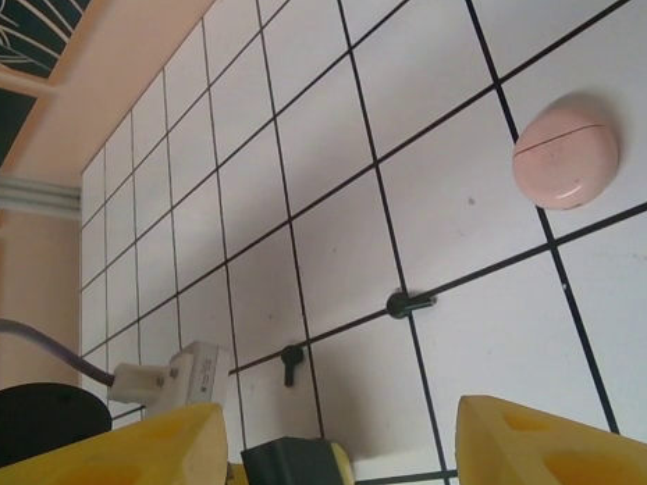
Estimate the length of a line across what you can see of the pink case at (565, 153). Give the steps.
True size ≈ 4.9 cm
Opposite edges: (535, 118), (600, 193)
Apparent size = √((600 - 535)² + (193 - 118)²) = 99 px
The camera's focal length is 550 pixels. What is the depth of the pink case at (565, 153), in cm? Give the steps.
Distance from the camera = focal length · true size / apparent size = 550 · 4.9 / 99 = 27.2 cm
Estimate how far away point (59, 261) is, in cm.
89.2
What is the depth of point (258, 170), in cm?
49.4
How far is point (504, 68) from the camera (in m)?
0.313
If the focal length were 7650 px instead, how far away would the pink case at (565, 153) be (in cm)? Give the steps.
Distance from the camera = focal length · true size / apparent size = 7650 · 4.9 / 99 = 378.6 cm
